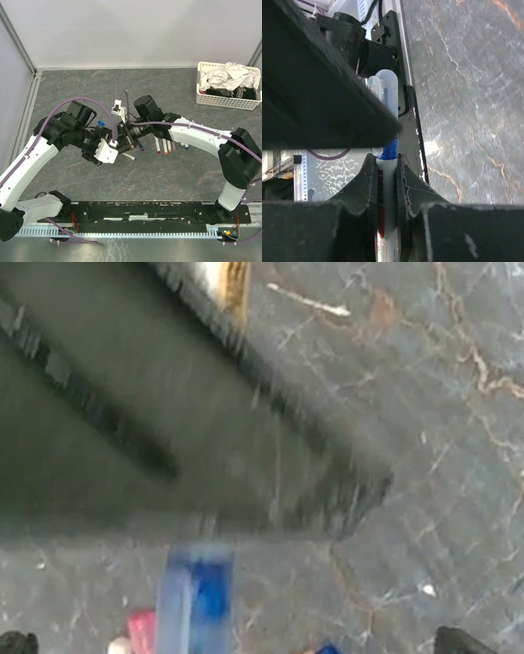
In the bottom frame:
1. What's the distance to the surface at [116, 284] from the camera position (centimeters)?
13.5 centimeters.
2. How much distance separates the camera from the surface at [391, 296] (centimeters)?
32.0 centimeters.
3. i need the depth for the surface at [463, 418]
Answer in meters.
0.317 meters.
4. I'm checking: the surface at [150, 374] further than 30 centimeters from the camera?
No.
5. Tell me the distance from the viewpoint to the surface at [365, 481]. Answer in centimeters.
14.8 centimeters.
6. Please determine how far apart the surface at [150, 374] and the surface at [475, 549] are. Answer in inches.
8.5 inches.
